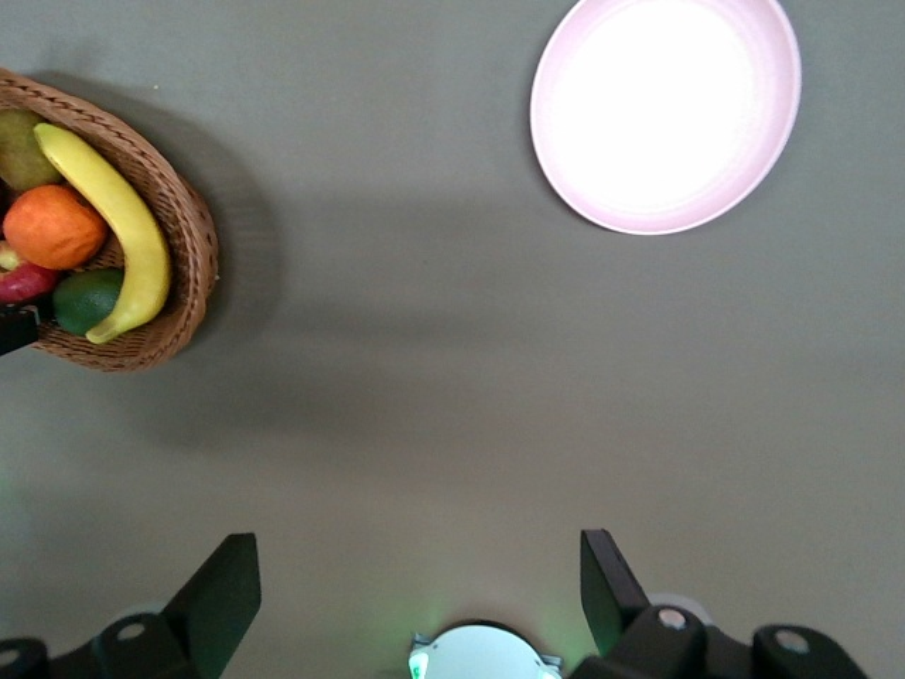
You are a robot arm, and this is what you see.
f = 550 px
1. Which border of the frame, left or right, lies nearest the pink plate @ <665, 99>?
Right
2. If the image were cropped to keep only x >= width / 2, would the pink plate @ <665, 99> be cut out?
No
